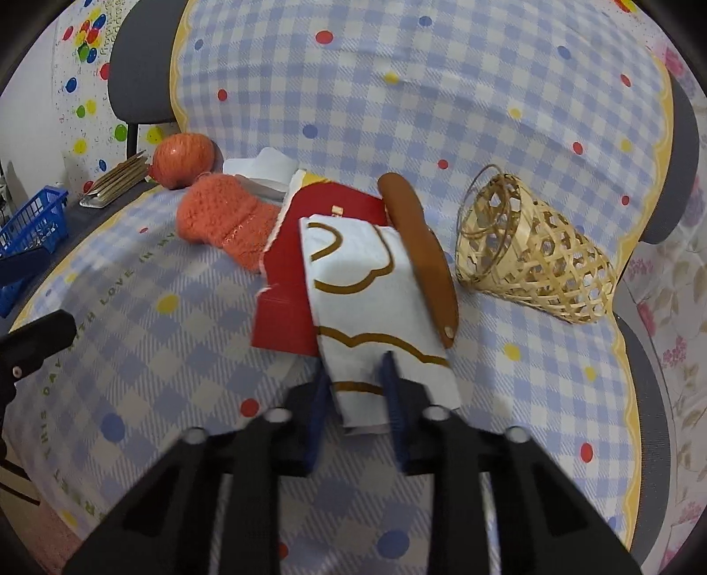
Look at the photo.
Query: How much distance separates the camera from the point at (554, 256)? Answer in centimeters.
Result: 13.5 centimetres
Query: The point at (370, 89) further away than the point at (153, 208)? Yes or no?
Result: no
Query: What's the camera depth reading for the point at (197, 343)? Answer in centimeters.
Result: 12.7 centimetres
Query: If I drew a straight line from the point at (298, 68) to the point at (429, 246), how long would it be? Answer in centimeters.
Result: 20.1 centimetres
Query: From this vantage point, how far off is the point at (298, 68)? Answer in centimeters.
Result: 17.8 centimetres
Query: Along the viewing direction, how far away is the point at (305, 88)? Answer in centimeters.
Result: 19.2 centimetres
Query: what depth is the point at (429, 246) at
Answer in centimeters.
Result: 17.3 centimetres
